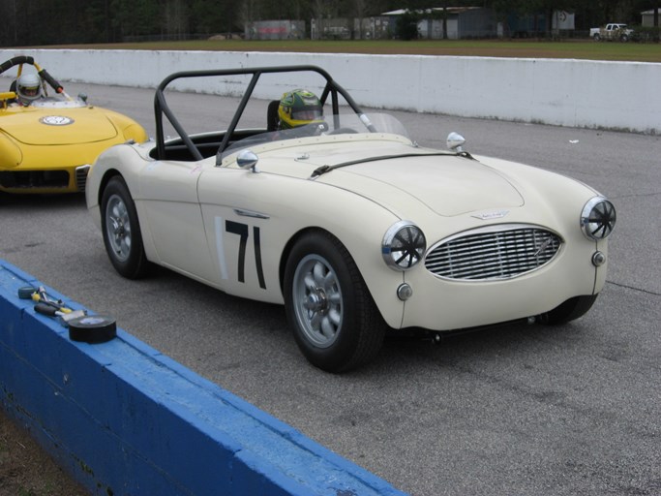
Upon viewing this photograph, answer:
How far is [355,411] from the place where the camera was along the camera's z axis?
4.16 metres

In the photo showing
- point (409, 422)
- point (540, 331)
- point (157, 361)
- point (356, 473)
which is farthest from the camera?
point (540, 331)

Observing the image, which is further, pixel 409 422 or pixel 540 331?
pixel 540 331

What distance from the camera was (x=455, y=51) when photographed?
37688 millimetres

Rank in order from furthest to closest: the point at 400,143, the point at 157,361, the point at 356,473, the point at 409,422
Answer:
1. the point at 400,143
2. the point at 409,422
3. the point at 157,361
4. the point at 356,473

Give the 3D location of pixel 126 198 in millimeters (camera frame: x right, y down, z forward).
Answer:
(-1331, -325, 6273)

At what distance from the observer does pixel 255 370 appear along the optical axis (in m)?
4.71

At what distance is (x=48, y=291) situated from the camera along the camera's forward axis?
427 cm

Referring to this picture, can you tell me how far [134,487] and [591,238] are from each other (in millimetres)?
2680

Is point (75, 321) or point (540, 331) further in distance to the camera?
point (540, 331)

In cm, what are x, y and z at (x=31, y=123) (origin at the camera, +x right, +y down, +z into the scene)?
(-295, -123, 950)

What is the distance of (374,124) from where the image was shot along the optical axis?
20.2 ft

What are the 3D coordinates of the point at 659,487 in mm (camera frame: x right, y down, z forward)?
(1166, 849, 3410)

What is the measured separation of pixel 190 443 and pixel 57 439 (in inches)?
47.9

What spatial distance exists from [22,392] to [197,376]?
1.21 m

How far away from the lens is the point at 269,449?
2.67 metres

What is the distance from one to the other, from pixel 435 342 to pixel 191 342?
1.40 metres

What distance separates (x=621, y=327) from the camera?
206 inches

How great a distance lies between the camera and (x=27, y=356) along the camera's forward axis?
394cm

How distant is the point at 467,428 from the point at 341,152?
83.8 inches

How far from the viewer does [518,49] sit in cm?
4316

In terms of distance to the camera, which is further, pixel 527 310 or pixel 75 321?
pixel 527 310

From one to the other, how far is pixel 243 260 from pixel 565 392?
1.80 meters
